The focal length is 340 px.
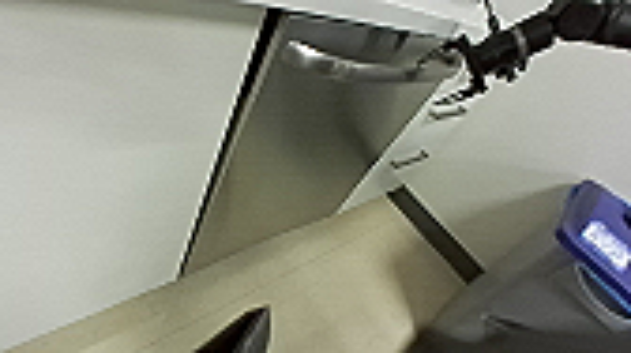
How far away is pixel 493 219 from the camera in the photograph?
4.495ft

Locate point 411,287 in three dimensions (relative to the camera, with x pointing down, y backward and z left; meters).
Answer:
(0.442, -1.365, -0.383)

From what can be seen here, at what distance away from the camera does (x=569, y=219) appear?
0.830m

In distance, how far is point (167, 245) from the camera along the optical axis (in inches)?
30.11

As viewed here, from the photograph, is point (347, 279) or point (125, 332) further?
point (347, 279)

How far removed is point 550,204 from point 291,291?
3.174 ft

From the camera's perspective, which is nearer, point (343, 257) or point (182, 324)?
point (182, 324)

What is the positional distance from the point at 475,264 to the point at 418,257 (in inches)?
9.10

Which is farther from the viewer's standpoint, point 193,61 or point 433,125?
point 433,125

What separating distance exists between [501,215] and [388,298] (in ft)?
1.816

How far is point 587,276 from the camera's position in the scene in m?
0.757

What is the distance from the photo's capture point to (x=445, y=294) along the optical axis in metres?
1.413

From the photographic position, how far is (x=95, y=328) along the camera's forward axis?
32.86 inches

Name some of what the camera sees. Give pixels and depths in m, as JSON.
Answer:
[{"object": "handle", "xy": [347, 69], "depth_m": 0.520}]

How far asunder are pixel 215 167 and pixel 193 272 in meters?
0.416

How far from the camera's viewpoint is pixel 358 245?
1.397 meters

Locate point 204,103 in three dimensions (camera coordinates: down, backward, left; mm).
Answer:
(-107, -493, 160)

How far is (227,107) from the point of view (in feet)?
1.720
